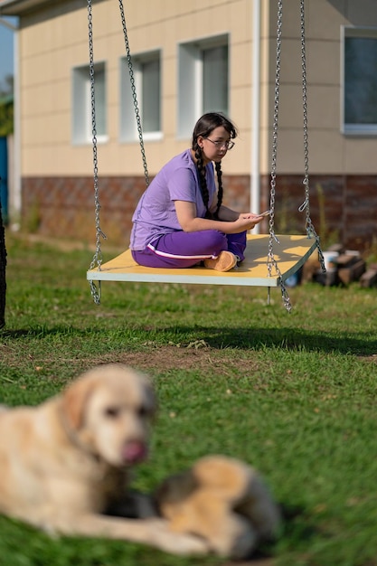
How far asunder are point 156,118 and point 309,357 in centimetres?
916

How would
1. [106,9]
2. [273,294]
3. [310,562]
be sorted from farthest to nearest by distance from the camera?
[106,9]
[273,294]
[310,562]

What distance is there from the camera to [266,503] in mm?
3053

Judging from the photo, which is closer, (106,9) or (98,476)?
(98,476)

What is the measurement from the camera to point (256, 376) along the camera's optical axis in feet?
17.7

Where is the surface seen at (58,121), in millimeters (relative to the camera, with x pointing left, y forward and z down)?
(2222, 16734, -2754)

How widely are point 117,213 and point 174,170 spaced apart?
8.74 m

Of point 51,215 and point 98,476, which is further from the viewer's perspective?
point 51,215

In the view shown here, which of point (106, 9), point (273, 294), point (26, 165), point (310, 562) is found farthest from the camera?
point (26, 165)

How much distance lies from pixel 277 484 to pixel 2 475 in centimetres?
99

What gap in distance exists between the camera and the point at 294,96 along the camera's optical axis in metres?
11.5

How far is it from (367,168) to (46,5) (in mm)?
7622

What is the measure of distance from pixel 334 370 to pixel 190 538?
2.81 m

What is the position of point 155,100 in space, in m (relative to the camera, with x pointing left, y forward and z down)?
(0.48, 14.54, -2.70)

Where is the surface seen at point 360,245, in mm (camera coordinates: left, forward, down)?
(-2135, 12188, -466)

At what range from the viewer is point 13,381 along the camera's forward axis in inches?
208

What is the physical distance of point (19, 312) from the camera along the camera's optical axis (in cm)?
869

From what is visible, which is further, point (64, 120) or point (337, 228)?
point (64, 120)

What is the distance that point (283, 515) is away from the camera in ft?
10.7

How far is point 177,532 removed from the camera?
3.00 meters

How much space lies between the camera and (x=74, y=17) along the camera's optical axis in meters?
15.9

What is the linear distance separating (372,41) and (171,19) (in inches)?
114

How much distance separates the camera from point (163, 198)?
20.9ft
